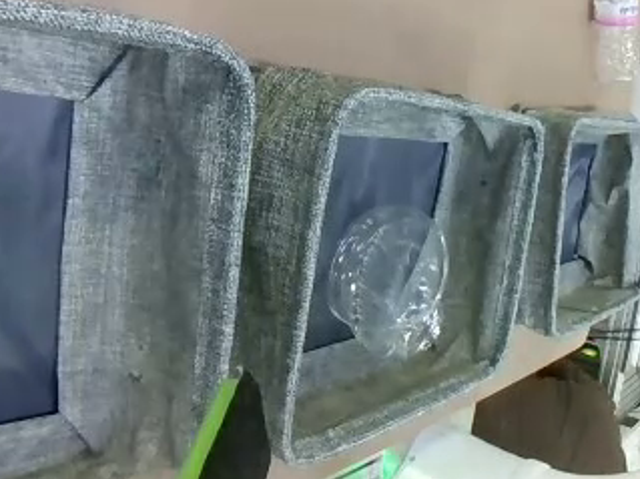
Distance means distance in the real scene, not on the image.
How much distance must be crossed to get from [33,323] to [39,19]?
0.554ft

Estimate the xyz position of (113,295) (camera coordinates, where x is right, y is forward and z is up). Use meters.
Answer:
(-0.107, 0.367, -0.029)

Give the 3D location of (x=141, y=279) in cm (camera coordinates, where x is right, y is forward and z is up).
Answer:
(-9.2, 36.5, -2.1)

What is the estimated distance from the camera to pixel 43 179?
1.082 ft

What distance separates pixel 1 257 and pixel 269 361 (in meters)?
0.155

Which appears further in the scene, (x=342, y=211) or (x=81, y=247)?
(x=342, y=211)

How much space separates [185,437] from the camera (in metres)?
0.348

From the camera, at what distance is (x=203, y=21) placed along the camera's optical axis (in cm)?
38.4

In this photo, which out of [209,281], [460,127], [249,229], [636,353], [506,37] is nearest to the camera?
[209,281]

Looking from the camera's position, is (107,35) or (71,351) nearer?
(107,35)

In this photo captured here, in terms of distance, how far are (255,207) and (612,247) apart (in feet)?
2.074

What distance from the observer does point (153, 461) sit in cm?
35.7

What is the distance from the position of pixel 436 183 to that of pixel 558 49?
0.266 metres

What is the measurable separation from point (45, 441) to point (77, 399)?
29mm

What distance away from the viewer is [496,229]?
59.7 cm

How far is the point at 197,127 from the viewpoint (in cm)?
32.4

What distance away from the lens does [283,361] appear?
389mm

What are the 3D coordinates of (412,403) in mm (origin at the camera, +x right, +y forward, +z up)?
(65, 516, -119)

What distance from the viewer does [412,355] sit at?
577 millimetres

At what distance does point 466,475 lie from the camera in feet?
2.926

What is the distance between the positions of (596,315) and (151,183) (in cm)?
57.5

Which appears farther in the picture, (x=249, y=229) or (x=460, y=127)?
(x=460, y=127)

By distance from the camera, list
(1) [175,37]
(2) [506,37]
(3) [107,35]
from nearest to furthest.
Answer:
(3) [107,35], (1) [175,37], (2) [506,37]
